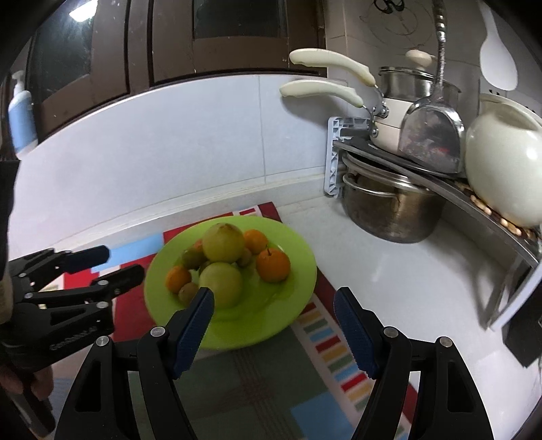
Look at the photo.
**Taking depth into account, what's the distance between the surface at (x=189, y=70) and the surface at (x=390, y=253)?**
45.2 centimetres

**Point to a steel stockpot, then give the depth in cm. Write "n/a" for anything that's not in the picture.**
(x=390, y=210), 27.2 centimetres

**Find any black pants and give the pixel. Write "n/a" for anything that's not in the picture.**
n/a

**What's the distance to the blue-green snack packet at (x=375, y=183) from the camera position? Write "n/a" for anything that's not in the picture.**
n/a

**So how far away from us is the surface at (x=274, y=324) in this picture?**
18.8 centimetres

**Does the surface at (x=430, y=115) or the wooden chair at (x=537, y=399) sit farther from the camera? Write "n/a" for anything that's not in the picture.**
n/a

